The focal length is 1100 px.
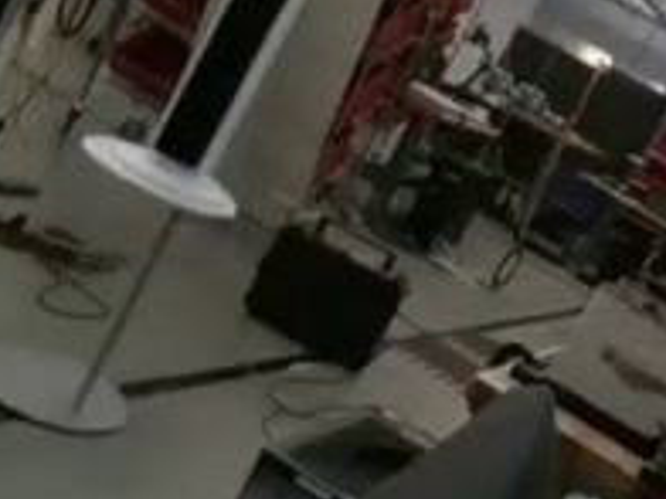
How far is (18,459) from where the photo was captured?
108.74 inches

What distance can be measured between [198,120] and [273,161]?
214.9cm

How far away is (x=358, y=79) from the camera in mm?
5183

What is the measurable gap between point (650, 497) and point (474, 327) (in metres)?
3.675

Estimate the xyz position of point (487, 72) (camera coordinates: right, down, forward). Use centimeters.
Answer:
(83.9, -95.8, 597.3)

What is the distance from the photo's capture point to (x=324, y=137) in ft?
16.795

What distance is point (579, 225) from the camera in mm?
5823

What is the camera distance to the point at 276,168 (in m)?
5.215

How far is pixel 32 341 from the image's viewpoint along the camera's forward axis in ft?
11.035

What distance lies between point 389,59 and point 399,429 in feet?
10.482

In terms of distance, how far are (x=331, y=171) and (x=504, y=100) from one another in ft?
3.807

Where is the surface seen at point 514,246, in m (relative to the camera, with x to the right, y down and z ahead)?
(0.990, -0.019, 5.979)

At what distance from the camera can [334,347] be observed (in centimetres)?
430.3

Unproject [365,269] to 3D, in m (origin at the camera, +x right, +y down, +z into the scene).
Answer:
(0.137, 0.077, 4.284)

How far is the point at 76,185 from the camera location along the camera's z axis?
481.8 cm

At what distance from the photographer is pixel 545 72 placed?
585.0 centimetres

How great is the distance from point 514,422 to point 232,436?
333.2 centimetres
